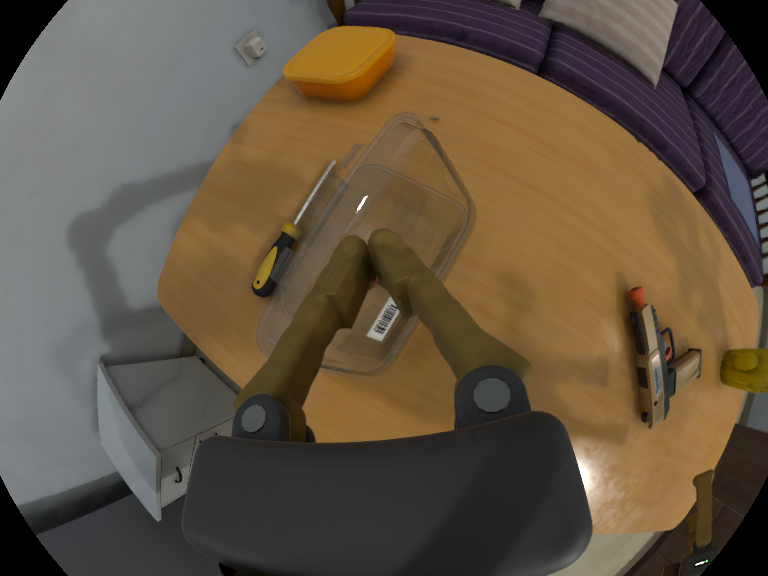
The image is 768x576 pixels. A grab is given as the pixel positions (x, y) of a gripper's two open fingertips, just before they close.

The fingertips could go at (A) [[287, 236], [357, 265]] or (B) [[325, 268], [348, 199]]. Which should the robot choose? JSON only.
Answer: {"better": "A", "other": "too_narrow"}

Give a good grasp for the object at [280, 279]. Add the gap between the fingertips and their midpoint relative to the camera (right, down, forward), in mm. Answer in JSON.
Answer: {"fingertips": [[289, 229], [357, 271]], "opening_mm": 56, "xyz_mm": [-39, -24, 154]}

